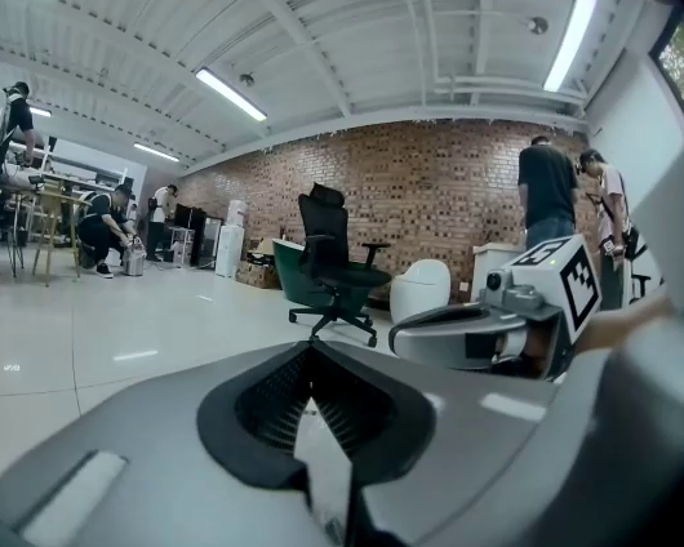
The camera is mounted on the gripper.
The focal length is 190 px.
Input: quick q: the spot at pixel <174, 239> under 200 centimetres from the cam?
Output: no
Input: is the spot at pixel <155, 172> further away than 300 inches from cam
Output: no
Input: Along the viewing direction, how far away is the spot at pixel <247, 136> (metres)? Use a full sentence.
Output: The distance from the camera to the spot at pixel <247, 136> is 3.151 metres.
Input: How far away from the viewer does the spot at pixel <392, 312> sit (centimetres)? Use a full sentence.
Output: Along the camera's viewing axis, the spot at pixel <392, 312> is 168.8 centimetres out.
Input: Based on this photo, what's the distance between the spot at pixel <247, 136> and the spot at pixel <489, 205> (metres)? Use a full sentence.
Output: The actual distance between the spot at pixel <247, 136> and the spot at pixel <489, 205> is close to 4.374 metres.
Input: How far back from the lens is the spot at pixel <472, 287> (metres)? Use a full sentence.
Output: The camera is separated from the spot at pixel <472, 287> by 1.948 metres.
